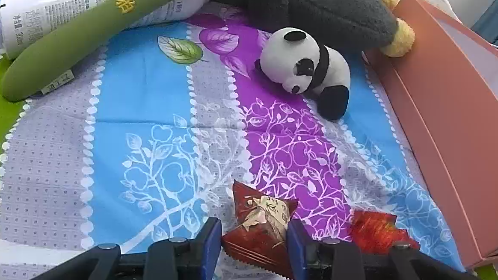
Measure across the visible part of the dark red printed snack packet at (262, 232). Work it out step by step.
Real span ≈ 3.5 cm
Edge pixels: (256, 265), (270, 196)
Span in pixels = √((270 − 256)² + (265 − 196)²) = 70 px
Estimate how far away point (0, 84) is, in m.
0.193
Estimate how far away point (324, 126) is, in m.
0.298
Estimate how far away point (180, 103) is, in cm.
25.3
